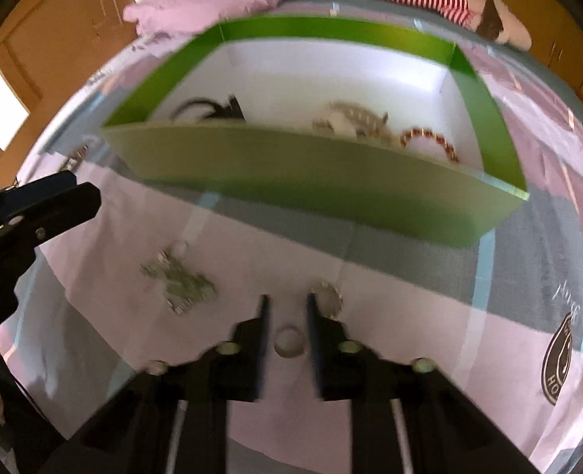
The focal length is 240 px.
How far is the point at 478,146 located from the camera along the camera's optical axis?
129mm

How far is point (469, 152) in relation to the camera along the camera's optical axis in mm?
142

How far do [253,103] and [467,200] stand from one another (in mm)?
208

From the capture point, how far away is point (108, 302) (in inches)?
5.80

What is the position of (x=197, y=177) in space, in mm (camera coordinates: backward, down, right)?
(-159, -42, -67)

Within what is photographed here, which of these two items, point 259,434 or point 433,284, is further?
point 433,284

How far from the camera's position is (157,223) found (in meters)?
0.17

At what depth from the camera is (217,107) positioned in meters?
0.18

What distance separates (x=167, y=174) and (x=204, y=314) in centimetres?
10.8

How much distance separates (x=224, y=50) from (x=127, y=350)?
334 millimetres

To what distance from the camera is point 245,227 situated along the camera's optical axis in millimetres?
162

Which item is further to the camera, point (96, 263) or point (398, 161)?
point (96, 263)

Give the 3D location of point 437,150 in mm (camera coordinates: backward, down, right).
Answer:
(-171, -75, 125)

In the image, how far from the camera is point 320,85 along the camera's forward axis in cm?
21.8

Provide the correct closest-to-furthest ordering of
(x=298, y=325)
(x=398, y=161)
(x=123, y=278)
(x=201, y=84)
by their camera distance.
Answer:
(x=398, y=161)
(x=298, y=325)
(x=123, y=278)
(x=201, y=84)

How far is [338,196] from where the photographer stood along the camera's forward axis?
0.13 meters

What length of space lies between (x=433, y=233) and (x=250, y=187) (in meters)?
0.12

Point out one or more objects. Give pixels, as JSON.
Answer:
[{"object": "toothed ring", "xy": [326, 296]}, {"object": "plain ring", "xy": [290, 341]}]
